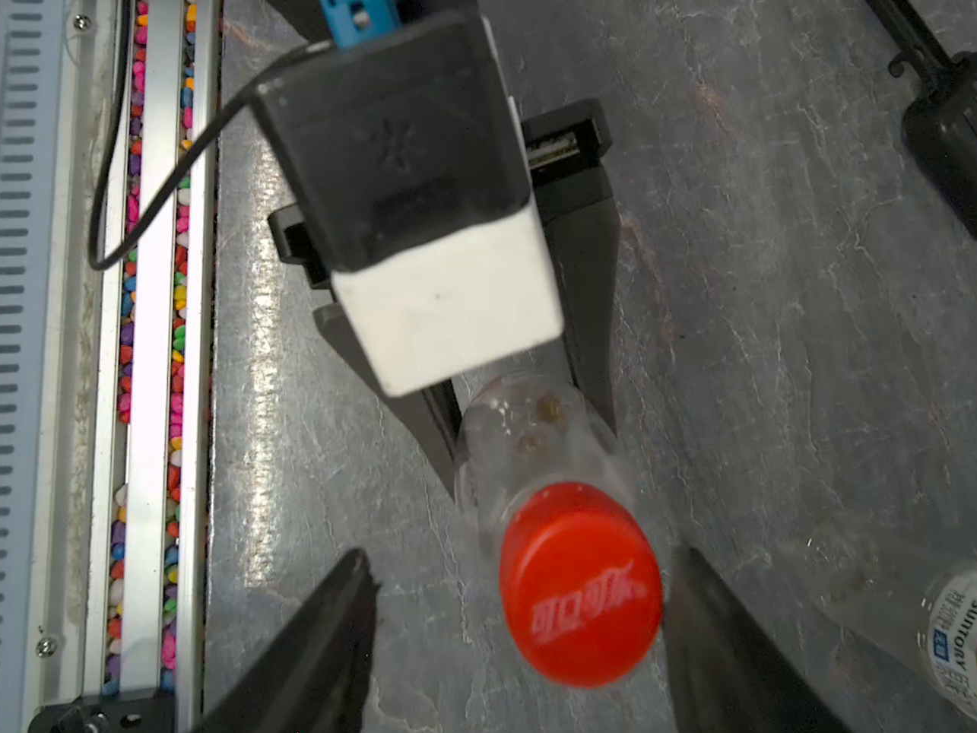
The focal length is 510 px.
gripper has to go left to reach the red cap near (579, 583)?
Answer:
No.
Compute the depth of the red cap near (579, 583) in camera coordinates.
Answer:
87 millimeters.
